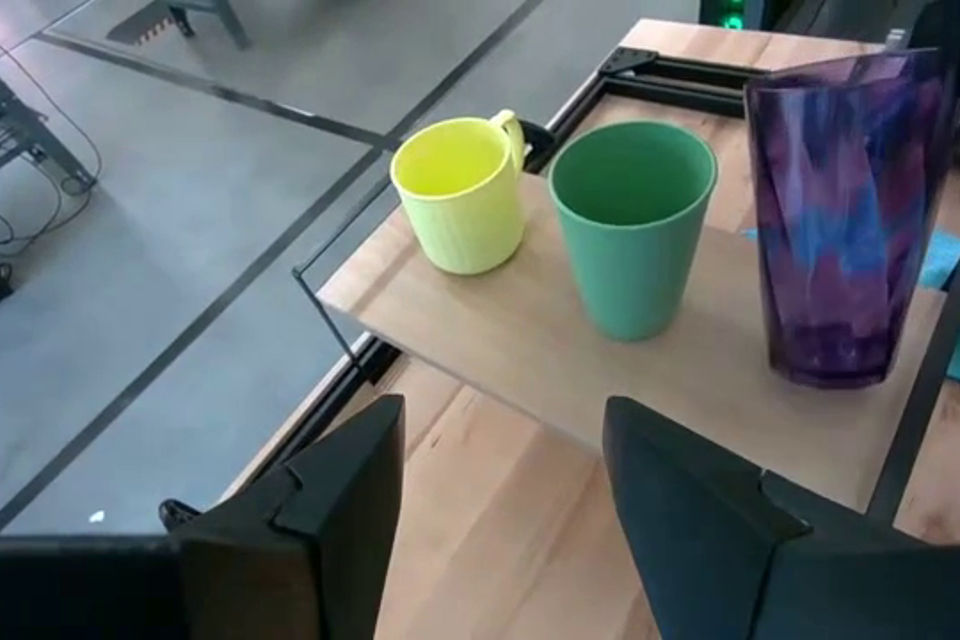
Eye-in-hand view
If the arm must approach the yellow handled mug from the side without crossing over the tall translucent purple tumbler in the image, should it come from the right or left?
Left
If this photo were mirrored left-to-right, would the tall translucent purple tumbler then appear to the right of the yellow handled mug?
No
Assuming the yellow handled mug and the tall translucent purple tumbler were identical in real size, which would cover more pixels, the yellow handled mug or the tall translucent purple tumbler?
The tall translucent purple tumbler
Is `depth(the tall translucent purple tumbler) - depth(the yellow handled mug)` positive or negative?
Negative
